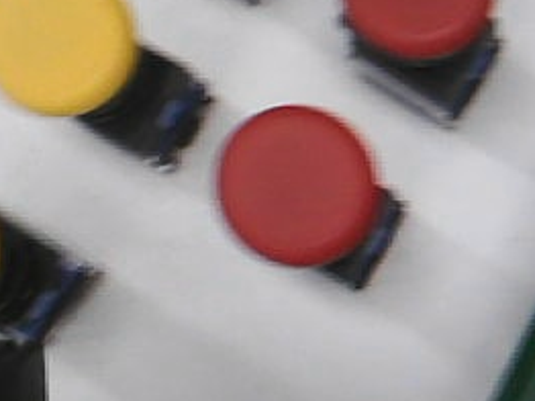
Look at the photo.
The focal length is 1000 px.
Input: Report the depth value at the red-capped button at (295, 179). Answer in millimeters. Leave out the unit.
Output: 226
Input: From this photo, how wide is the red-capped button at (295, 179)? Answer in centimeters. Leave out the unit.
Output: 3.6
